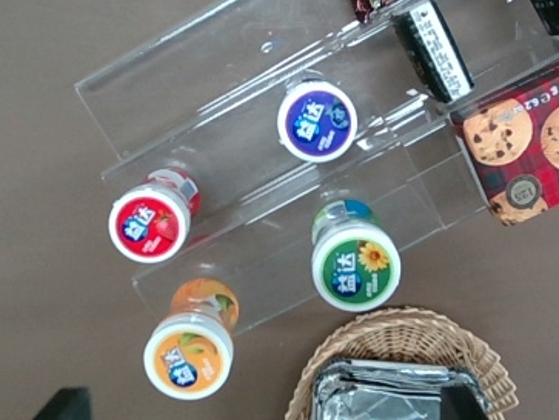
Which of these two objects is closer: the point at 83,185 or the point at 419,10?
the point at 419,10

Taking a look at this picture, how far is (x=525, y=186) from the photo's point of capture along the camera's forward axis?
0.387 metres

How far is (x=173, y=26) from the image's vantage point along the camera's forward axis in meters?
0.550

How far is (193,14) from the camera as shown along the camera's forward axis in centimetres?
54.7

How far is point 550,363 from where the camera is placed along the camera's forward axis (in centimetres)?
62.6

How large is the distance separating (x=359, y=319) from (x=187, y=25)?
1.066ft

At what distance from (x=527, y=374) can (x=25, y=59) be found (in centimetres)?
58.0

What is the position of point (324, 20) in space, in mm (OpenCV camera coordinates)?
(40, -172, 545)

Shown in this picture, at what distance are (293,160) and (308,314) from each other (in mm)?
159

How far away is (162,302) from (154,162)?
0.131 meters

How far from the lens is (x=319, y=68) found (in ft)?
1.804

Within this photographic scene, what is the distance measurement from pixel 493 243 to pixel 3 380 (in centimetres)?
51.4

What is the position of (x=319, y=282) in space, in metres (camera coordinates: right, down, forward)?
(0.026, 0.046, 0.389)

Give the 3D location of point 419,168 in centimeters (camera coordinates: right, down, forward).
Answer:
(13.0, -3.9, 55.9)

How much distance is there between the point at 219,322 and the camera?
41.7 centimetres

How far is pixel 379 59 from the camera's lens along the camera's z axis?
55.5 centimetres

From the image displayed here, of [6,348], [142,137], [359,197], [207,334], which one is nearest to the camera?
[207,334]

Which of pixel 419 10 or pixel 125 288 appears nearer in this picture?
pixel 419 10

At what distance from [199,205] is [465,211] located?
248 millimetres

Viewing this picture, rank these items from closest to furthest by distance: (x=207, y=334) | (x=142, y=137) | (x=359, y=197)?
1. (x=207, y=334)
2. (x=359, y=197)
3. (x=142, y=137)

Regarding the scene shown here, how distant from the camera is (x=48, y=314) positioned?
0.628 metres

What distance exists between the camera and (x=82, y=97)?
0.569 metres

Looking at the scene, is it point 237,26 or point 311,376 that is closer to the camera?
point 237,26
